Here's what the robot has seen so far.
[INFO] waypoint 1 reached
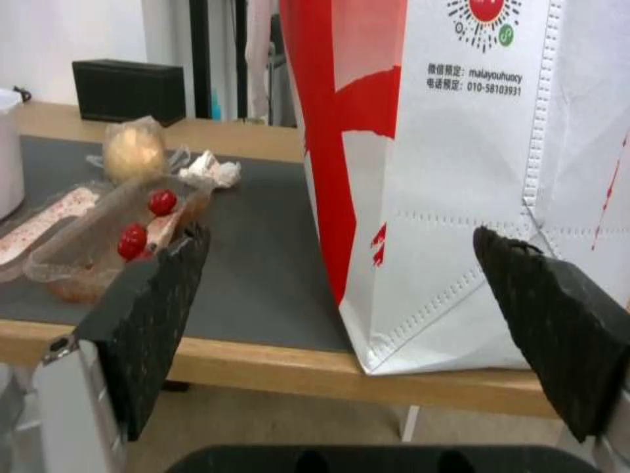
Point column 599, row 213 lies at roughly 20.9 cm from the camera.
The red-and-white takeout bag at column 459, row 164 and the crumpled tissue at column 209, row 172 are 36.8 cm apart.
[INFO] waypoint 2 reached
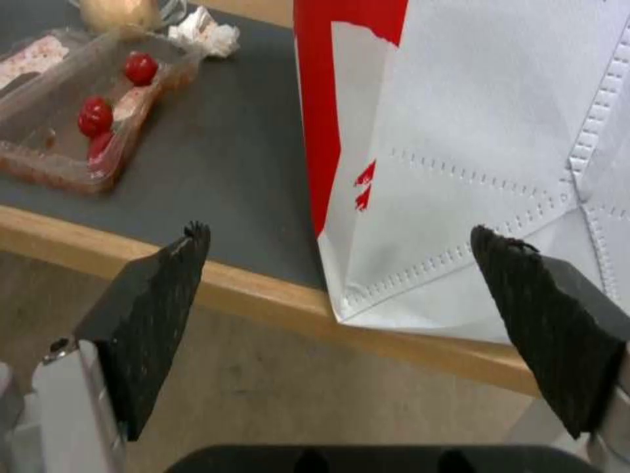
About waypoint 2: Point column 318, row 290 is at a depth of 22.8 cm.
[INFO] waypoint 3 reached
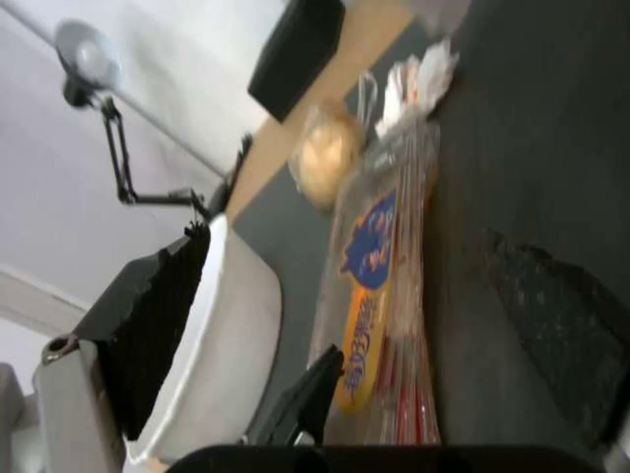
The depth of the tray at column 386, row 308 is 20.0 cm.
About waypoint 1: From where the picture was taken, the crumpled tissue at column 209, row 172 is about 47.1 cm away.
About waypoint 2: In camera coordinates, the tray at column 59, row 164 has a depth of 22.7 cm.
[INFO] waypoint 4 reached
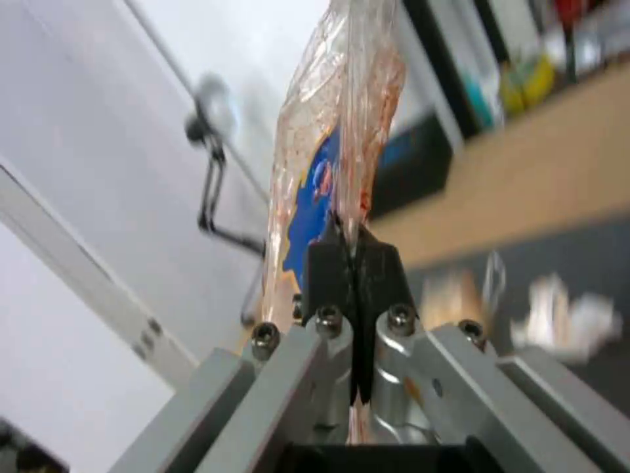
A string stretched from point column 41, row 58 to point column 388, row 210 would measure 102.7 cm.
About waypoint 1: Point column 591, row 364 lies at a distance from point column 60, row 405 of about 12.0 cm.
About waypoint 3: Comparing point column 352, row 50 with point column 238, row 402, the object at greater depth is point column 352, row 50.
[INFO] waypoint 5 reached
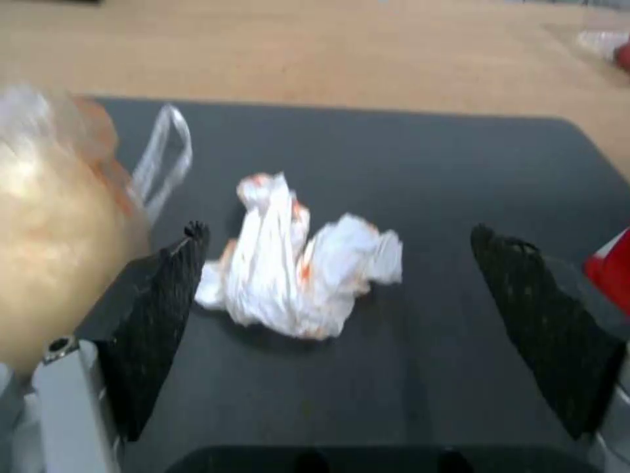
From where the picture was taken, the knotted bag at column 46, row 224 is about 11.1 cm away.
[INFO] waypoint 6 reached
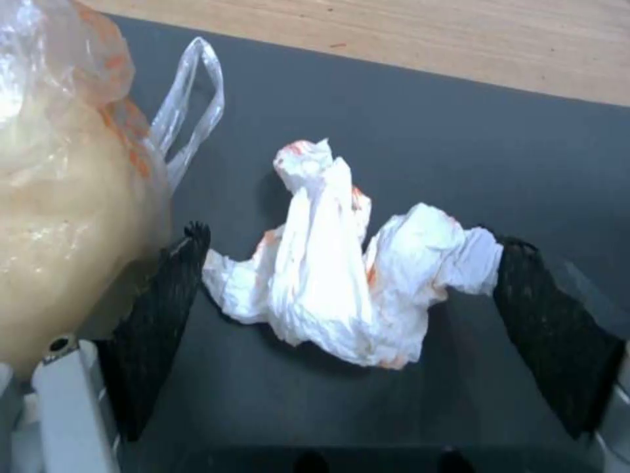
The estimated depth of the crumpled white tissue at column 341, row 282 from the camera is 10.0 cm.
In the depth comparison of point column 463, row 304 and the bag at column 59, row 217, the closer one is the bag at column 59, row 217.
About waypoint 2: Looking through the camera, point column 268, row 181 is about 30.0 cm away.
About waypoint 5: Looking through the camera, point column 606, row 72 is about 40.8 cm away.
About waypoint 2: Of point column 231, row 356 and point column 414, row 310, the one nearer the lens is point column 414, row 310.
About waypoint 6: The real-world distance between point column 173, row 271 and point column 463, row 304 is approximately 11.6 cm.
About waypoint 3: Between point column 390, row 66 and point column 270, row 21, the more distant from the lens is point column 270, row 21.
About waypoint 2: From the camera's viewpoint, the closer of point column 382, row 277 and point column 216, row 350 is point column 382, row 277.
